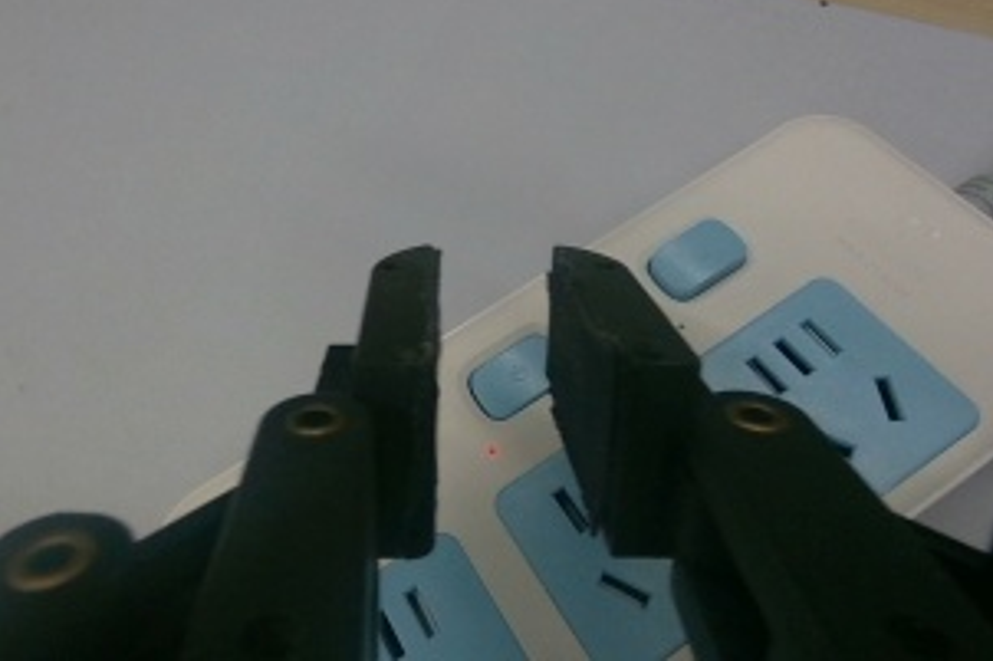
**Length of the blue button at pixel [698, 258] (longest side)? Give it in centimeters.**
1.8 cm.

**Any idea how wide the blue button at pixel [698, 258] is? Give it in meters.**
0.012 m.

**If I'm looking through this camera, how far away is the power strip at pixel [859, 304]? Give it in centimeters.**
13.0 cm.

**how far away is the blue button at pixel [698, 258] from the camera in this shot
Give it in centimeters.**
13.8 cm.

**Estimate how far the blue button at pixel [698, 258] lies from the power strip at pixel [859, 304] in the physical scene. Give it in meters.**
0.029 m.

